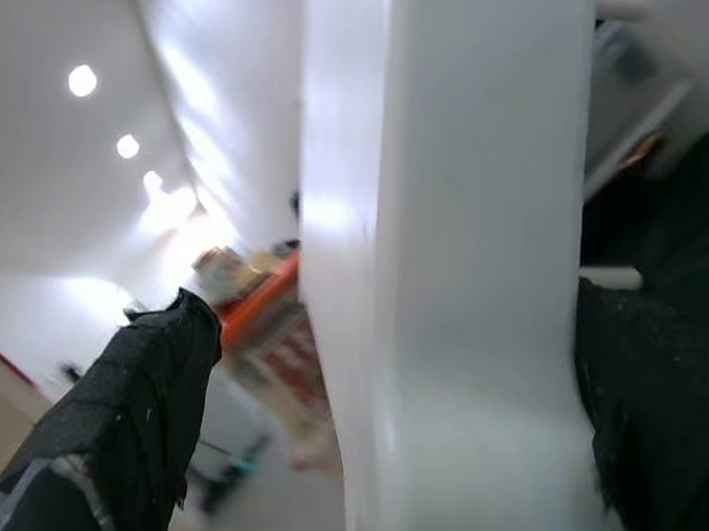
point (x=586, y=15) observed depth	3.2 inches
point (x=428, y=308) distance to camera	3.2 inches
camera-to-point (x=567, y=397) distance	3.1 inches
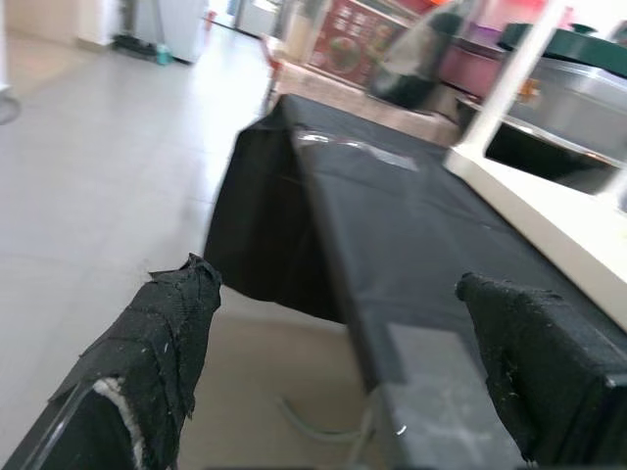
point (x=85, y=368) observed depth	2.4 inches
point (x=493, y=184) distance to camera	23.2 inches
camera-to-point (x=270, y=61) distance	40.3 inches
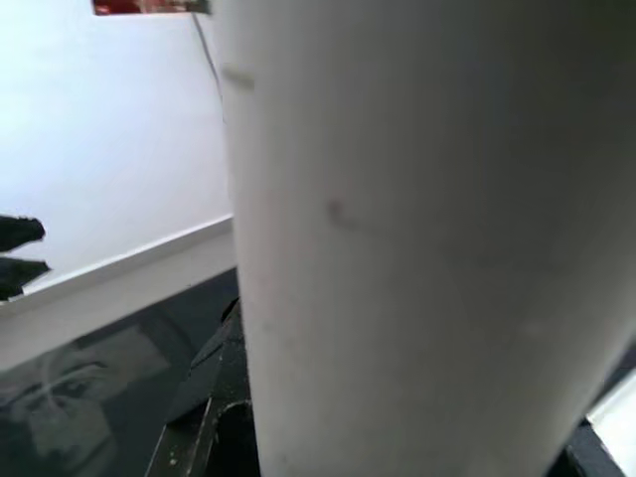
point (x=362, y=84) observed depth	1.6 inches
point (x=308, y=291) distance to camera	1.9 inches
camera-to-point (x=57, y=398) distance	11.1 inches
